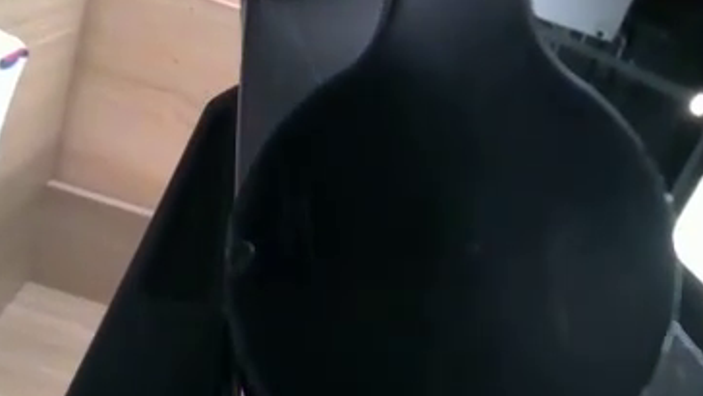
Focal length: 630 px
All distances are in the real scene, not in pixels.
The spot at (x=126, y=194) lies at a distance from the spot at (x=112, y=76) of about 145 mm.
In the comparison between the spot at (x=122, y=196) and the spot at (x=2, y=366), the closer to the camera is the spot at (x=2, y=366).
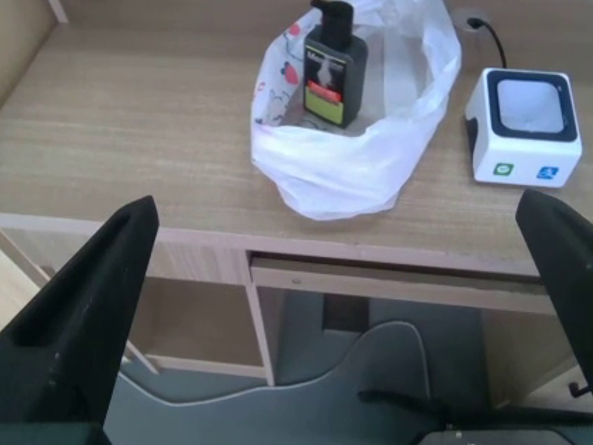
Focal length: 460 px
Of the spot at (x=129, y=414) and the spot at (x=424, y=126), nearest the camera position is the spot at (x=424, y=126).
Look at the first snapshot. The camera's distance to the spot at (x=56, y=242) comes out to 748 mm.
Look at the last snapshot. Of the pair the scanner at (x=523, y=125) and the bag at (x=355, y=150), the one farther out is the scanner.
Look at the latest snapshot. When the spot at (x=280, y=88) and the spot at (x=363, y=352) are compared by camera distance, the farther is the spot at (x=363, y=352).
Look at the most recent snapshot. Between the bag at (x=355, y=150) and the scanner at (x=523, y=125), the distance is 192 mm.
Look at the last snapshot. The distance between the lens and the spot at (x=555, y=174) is 475 mm.
